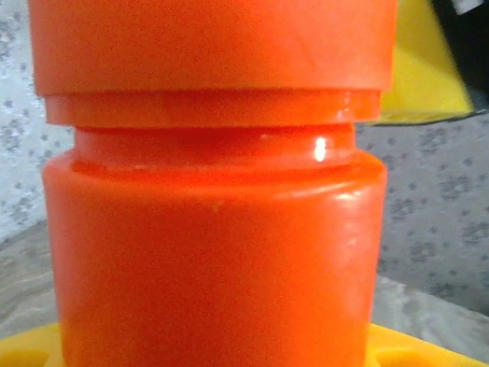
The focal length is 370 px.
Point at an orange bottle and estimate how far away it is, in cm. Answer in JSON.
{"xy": [215, 197], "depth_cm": 4.3}
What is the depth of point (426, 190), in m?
0.610
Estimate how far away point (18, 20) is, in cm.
48.5
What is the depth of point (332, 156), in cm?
5.0
